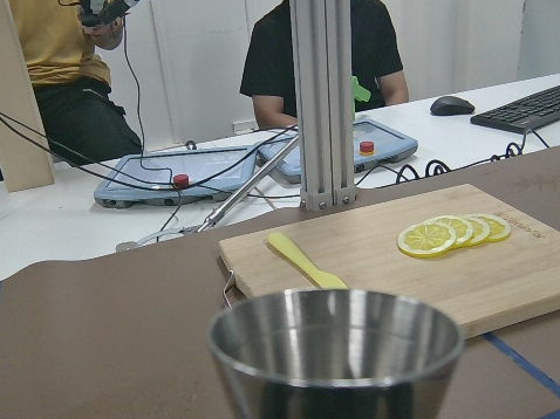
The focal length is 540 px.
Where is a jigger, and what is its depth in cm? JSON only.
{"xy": [346, 391], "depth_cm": 15.6}
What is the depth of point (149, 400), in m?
0.414
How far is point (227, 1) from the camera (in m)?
2.434
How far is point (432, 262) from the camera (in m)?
0.525
